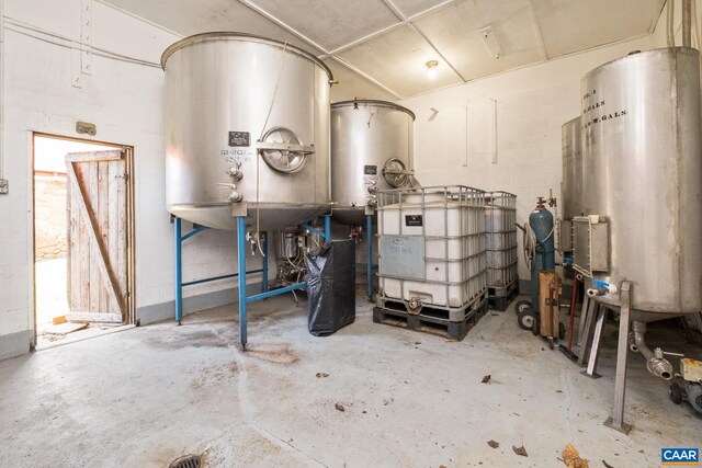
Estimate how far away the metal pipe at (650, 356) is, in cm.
175.5
